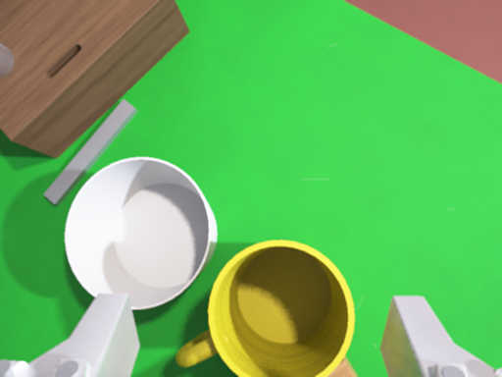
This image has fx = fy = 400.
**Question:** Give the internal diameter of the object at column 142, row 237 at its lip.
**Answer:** 99 millimetres

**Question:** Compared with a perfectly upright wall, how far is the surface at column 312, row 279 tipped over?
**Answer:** 90°

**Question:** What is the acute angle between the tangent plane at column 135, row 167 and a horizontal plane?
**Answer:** 83°

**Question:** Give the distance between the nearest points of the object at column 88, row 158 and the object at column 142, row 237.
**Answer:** 45 millimetres

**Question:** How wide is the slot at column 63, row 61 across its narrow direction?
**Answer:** 7 millimetres

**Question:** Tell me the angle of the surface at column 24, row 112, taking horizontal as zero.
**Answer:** 0°

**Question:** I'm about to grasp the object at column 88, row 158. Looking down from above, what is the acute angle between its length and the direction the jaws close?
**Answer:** 51°

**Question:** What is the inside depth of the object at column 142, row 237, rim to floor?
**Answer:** 57 millimetres

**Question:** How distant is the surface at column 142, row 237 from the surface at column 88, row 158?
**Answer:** 82 millimetres

